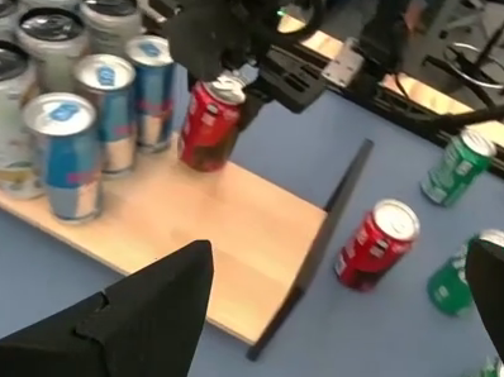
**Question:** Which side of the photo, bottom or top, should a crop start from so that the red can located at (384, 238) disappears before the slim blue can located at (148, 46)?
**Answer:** bottom

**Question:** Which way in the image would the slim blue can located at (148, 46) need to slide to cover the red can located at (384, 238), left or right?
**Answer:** right

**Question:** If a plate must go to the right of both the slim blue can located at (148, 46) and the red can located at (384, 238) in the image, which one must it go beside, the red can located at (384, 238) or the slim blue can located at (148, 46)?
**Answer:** the red can

